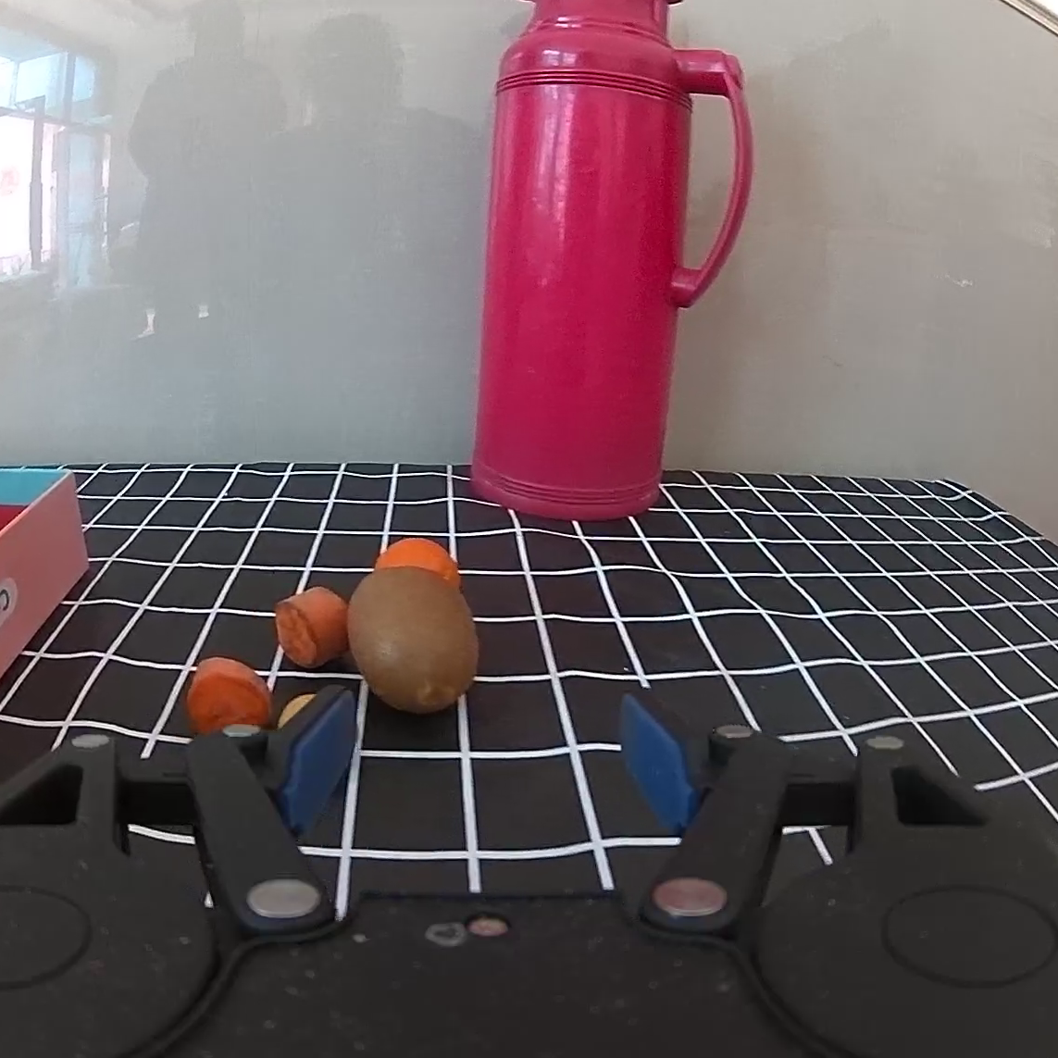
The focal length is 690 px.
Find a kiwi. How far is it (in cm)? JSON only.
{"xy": [414, 641], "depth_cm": 23.9}
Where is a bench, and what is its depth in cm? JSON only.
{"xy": [783, 613], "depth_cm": 33.4}
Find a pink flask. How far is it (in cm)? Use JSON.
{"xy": [578, 231], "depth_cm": 37.3}
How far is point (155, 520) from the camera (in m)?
0.396
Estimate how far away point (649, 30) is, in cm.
32.8
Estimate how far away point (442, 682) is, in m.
0.238
